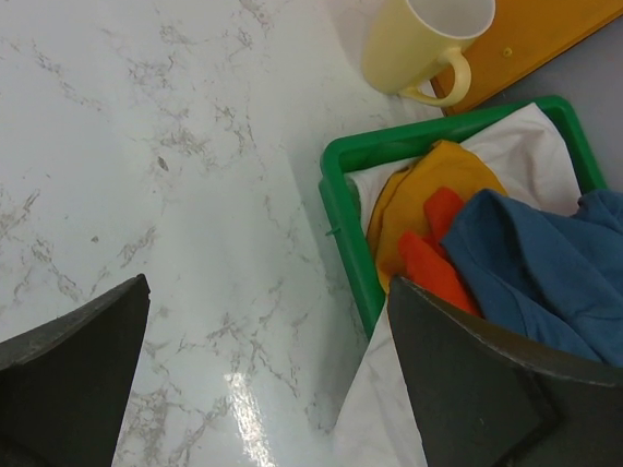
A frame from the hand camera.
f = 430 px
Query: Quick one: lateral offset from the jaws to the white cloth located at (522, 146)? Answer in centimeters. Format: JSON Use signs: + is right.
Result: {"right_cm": 21.9}
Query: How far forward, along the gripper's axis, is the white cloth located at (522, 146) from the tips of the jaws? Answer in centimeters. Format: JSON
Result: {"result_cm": 20.7}
